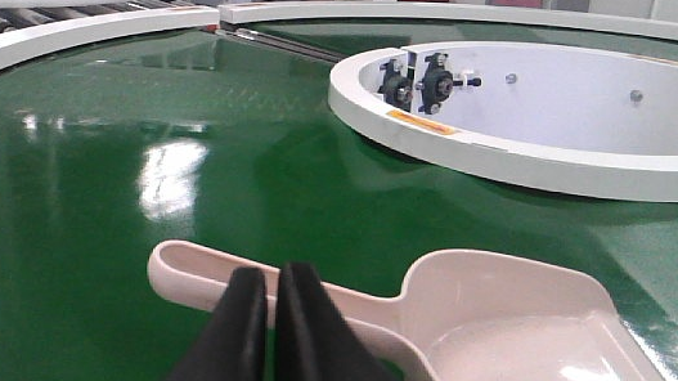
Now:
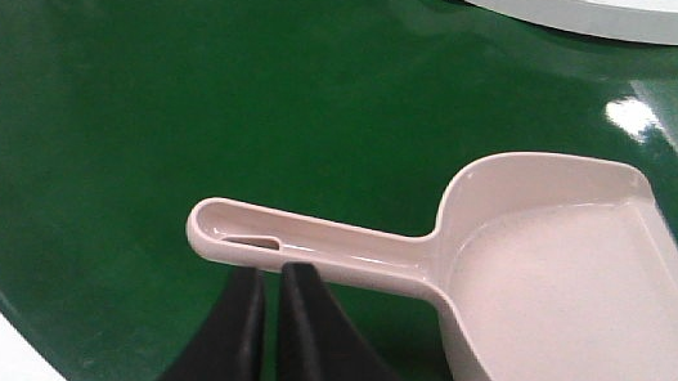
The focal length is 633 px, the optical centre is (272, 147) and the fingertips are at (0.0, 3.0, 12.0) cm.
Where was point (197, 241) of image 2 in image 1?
[157, 271]
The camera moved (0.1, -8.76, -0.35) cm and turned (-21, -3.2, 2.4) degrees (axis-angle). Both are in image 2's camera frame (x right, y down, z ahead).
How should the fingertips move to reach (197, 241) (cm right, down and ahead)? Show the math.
In image 1: (157, 271)
Lens distortion: small
Without the rotation = (157, 271) rotated by (21, 3.2, -2.4) degrees = (194, 40)
Parallax in y = 40 − 241 = -201 px
Pixels from centre = 40 − 147 = -107 px
Depth = (focal length × move down − pixels from centre × move ahead) / parallax = (633 × (-8.76) − (-107) × (-0.35)) / (-201) = (-5545.08 − 37.45) / (-201) = -5582.53 / (-201) = 27.8 cm
Right of the camera = (x − centre x) × depth / focal length = (197 − 272) × 27.8 / 633 = -3.3 cm
Down from the camera = (y − centre y) × depth / focal length = (241 − 147) × 27.8 / 633 = 4.1 cm
Offset = (right, down, depth) − fingertips = (-3.3, 4.1, 27.8) − (0.0, 3.0, 12.0) = (-3.3, 1.1, 15.8) cm
Between the fingers? no
